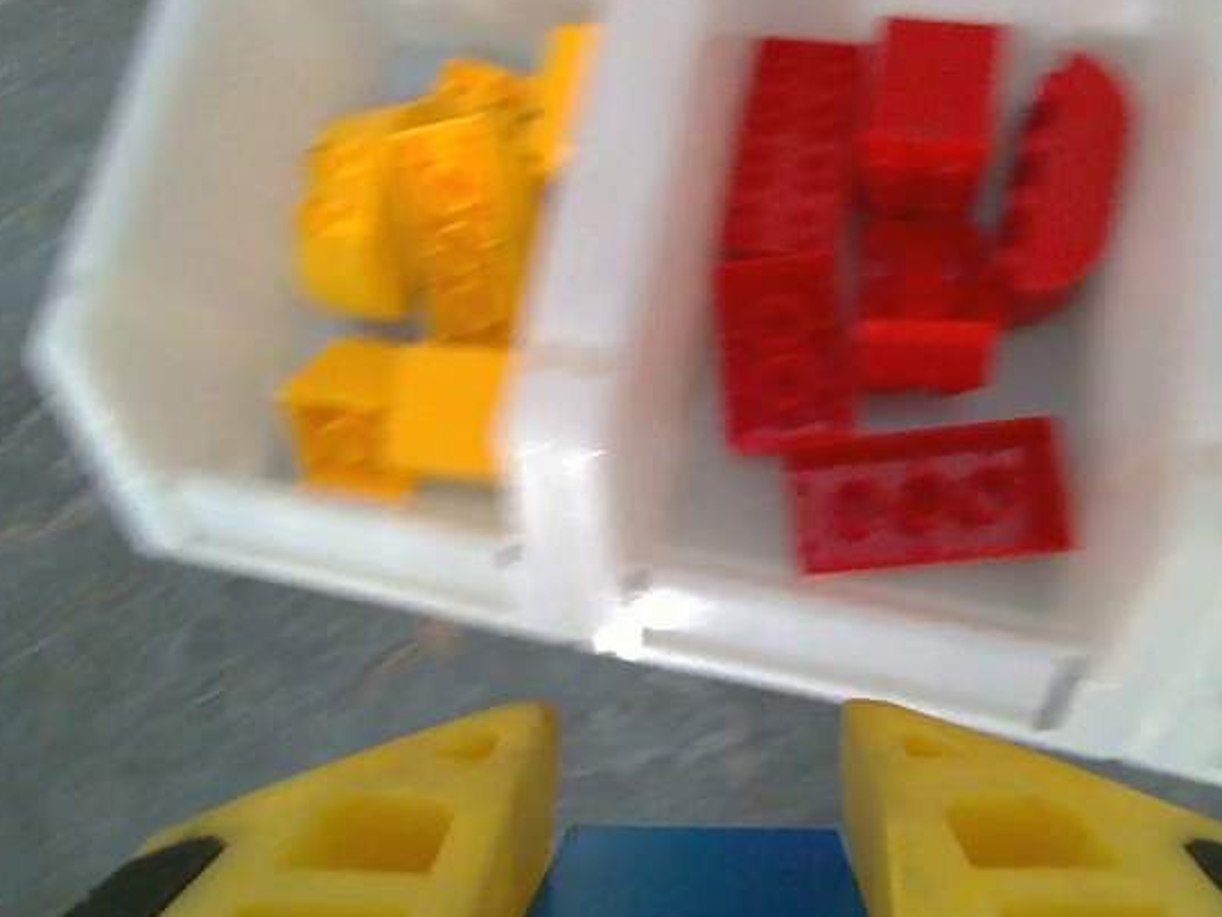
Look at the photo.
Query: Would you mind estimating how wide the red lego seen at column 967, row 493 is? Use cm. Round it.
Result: 3
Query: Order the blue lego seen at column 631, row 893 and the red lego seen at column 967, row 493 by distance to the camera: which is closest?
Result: blue lego
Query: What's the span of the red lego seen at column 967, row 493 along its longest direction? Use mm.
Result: 62
